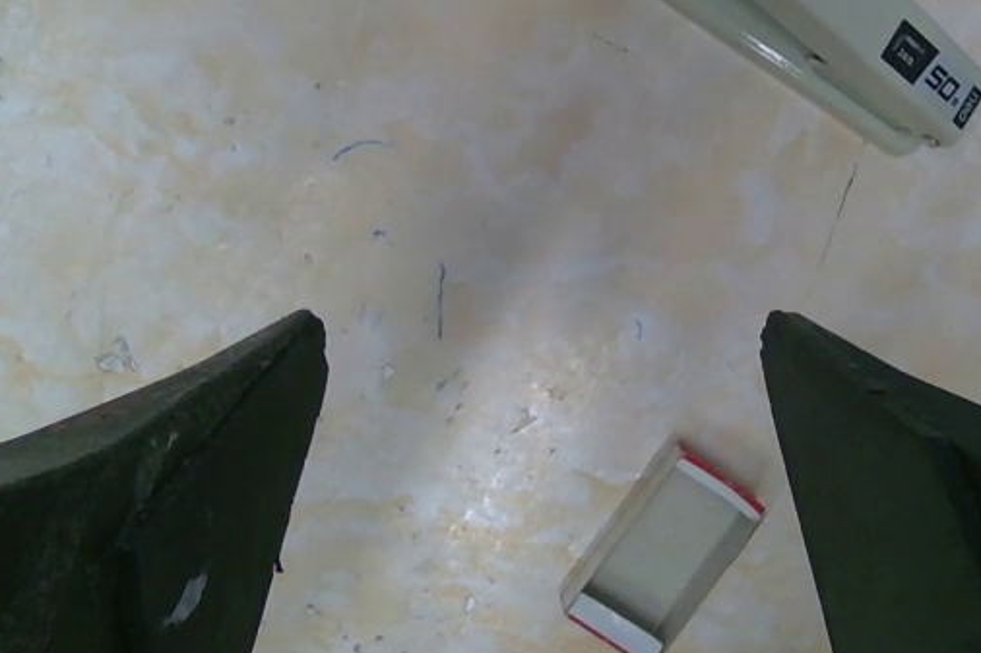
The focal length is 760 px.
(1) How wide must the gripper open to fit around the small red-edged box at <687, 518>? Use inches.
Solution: approx. 1.7 inches
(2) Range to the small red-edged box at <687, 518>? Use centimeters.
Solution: approx. 26.0 centimeters
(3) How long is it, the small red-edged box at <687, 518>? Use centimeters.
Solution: approx. 6.8 centimeters
